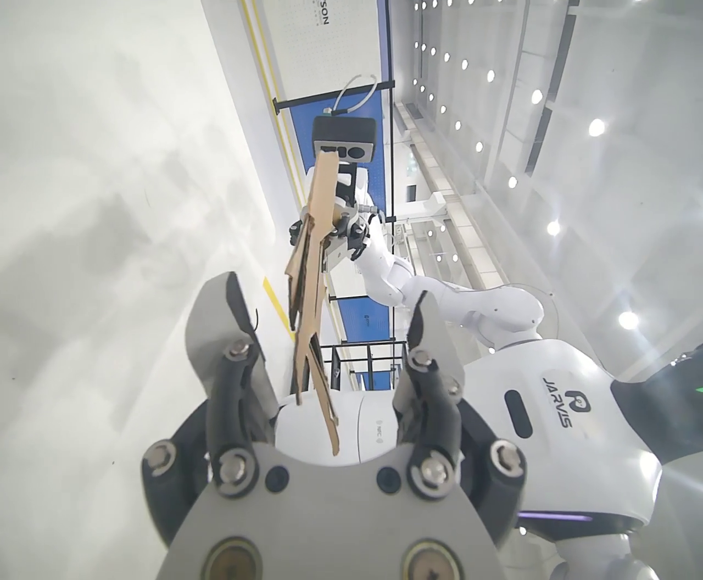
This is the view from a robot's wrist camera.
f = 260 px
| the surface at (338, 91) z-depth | 2.448m |
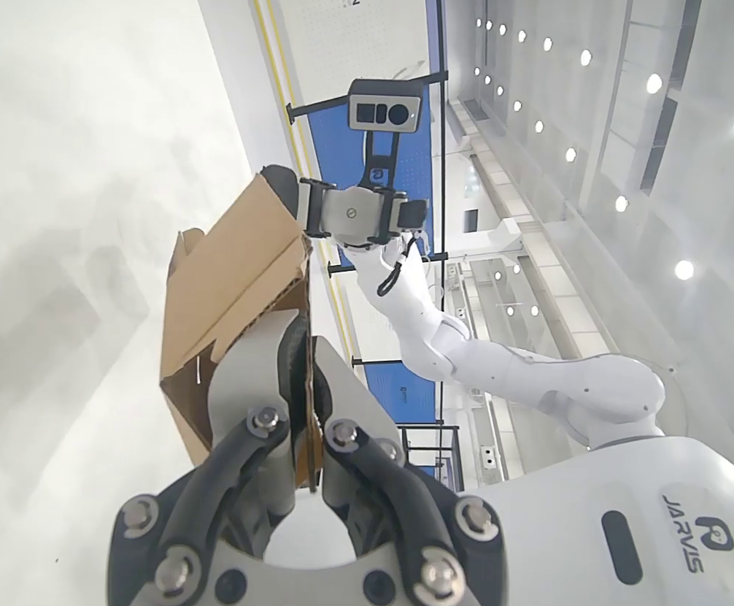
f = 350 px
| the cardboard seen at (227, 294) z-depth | 0.124m |
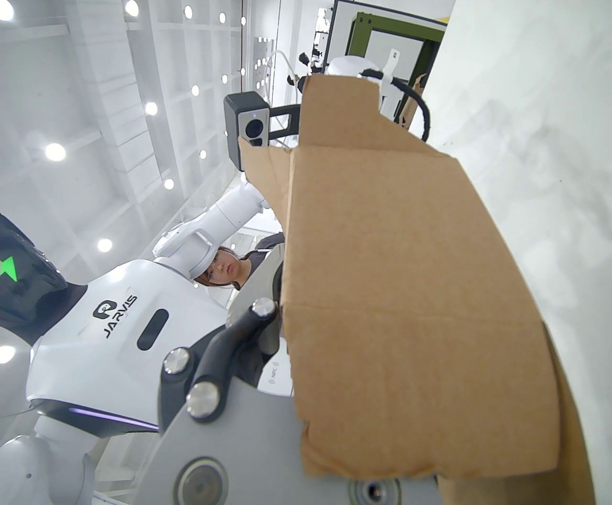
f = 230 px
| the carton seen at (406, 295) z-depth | 0.065m |
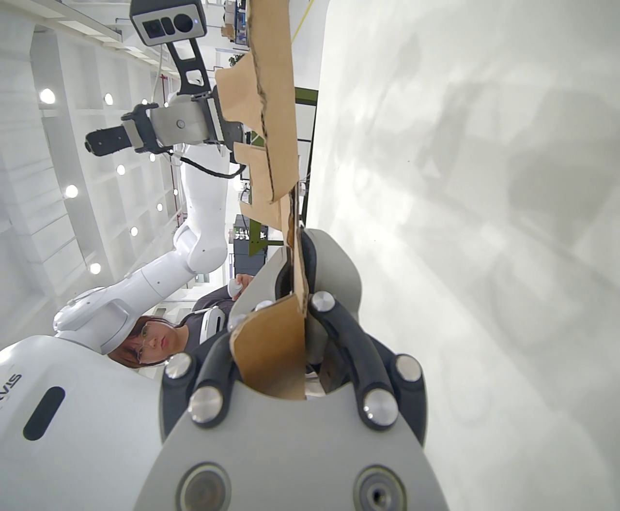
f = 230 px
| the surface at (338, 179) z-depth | 0.464m |
